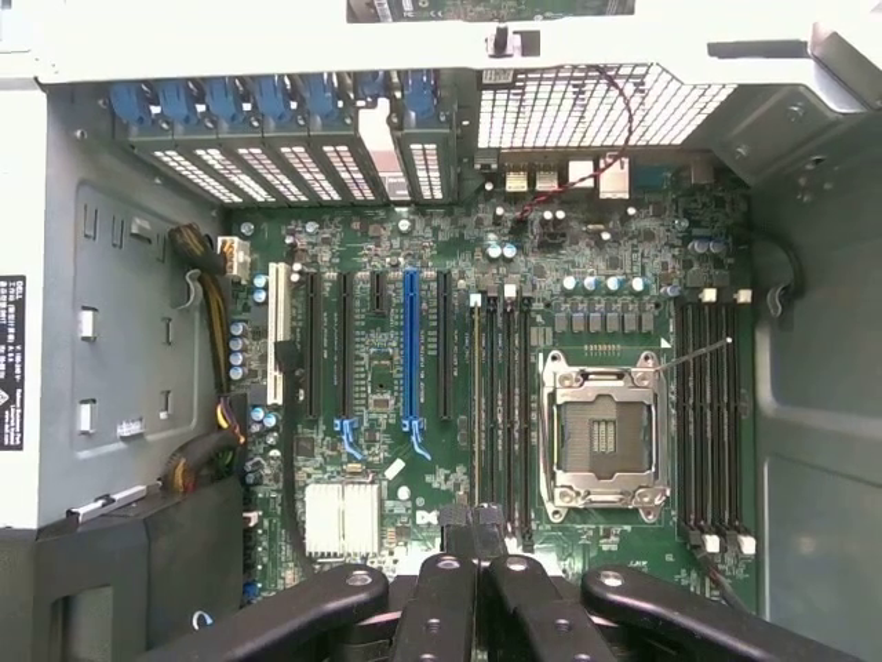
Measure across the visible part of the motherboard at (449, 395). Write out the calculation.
True size ≈ 30.5 cm
Endpoints: (250, 400), (750, 389)
Size in the image = √((750 - 250)² + (400 - 389)²) = 500 px
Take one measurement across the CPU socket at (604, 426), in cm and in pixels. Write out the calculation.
True size ≈ 8.3 cm
Endpoints: (604, 367), (604, 506)
Size in the image = 506 - 367 = 139 px
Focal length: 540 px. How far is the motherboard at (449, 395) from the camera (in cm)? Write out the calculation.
Distance = focal length × true size / size in the image = 540 × 30.5 / 500 = 32.9 cm
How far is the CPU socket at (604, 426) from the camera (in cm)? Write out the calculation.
Distance = focal length × true size / size in the image = 540 × 8.3 / 139 = 32.2 cm
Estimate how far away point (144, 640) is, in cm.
21.9
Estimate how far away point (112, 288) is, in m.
0.239
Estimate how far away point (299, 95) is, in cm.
22.7
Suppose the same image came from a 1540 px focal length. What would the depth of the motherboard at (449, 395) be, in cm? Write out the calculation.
Distance = focal length × true size / size in the image = 1540 × 30.5 / 500 = 93.9 cm
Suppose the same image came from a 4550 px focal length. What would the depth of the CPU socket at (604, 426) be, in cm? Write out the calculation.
Distance = focal length × true size / size in the image = 4550 × 8.3 / 139 = 271.7 cm
